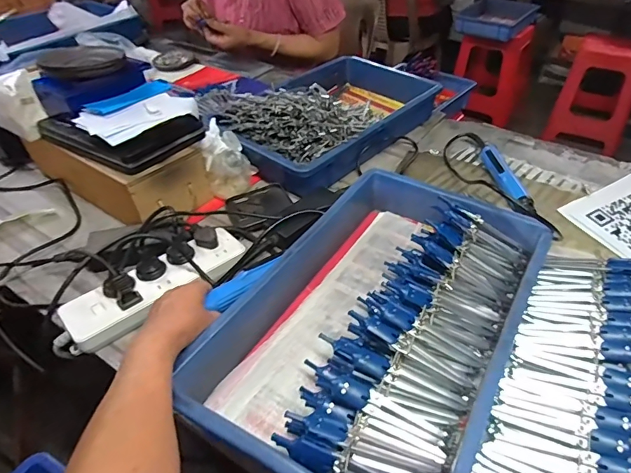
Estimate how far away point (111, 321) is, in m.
0.539
